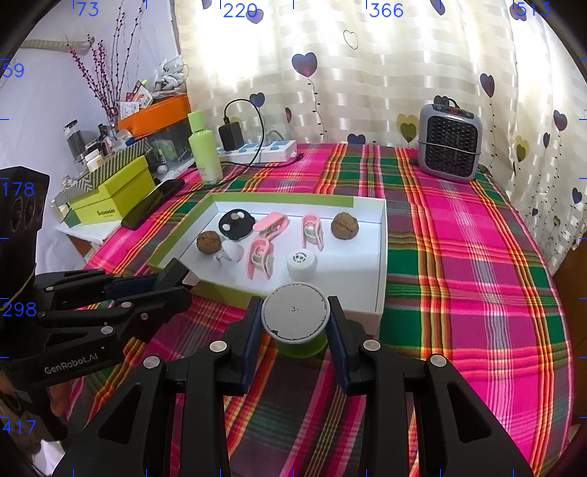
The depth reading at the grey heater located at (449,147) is 28 cm.
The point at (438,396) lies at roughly 5 cm from the camera.
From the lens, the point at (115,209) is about 39 cm away.
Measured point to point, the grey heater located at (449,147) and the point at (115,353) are 46 cm apart.
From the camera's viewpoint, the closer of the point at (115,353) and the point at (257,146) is the point at (115,353).
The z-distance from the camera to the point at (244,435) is 12 cm.
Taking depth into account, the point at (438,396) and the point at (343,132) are 56 cm apart.
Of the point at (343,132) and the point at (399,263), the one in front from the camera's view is the point at (399,263).
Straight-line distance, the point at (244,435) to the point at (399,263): 21 cm.
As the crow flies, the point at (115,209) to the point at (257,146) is 37 cm.
